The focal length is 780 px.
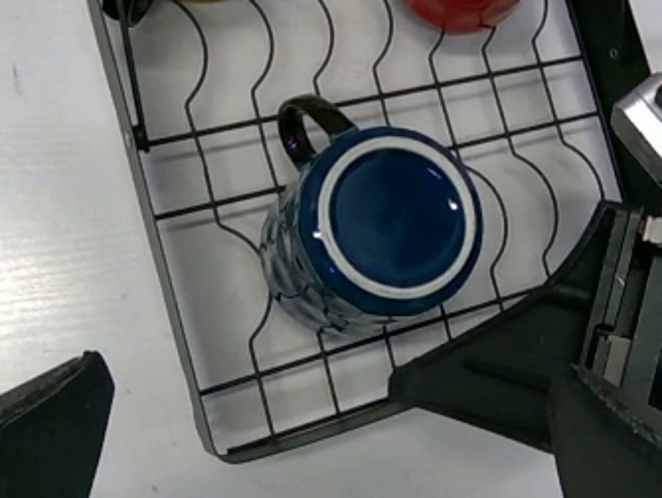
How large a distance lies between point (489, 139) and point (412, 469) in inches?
7.75

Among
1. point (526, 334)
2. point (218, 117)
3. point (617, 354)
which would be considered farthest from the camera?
point (218, 117)

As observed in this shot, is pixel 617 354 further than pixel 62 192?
No

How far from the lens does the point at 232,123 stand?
426 millimetres

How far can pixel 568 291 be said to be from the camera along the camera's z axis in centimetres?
30.1

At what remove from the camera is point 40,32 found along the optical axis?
1.356 feet

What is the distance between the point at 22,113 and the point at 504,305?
28.2 cm

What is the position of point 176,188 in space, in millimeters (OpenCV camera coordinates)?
(-81, -32, 415)

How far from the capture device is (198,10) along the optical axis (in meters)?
0.430

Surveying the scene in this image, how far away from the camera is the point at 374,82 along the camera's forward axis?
0.452 meters

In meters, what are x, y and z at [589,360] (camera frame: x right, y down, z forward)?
(0.098, 0.042, 0.289)

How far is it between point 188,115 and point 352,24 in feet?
0.363

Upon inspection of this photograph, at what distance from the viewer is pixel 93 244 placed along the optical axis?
0.402m

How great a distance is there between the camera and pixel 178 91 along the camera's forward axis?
42.3 centimetres

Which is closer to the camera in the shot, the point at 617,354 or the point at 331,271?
the point at 617,354

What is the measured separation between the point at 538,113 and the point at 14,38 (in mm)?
300

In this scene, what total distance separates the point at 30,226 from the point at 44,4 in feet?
0.388

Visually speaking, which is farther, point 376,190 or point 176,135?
point 176,135

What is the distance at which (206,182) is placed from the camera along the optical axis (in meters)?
0.419

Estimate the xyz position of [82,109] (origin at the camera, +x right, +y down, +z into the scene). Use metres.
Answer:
(-0.130, -0.072, 0.412)

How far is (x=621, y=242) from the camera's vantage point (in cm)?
29.0

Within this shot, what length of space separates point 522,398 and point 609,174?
22.4cm

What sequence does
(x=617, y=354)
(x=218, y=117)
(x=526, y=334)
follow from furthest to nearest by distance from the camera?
(x=218, y=117)
(x=526, y=334)
(x=617, y=354)
